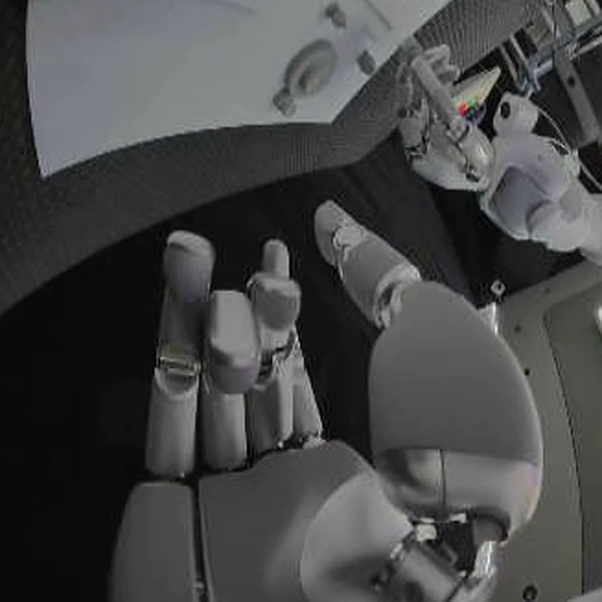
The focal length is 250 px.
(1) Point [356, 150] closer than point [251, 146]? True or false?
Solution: False
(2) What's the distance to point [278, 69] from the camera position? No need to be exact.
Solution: ~20 cm
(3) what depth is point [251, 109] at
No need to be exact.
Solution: ~23 cm
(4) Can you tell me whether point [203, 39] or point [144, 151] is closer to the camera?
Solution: Point [203, 39]
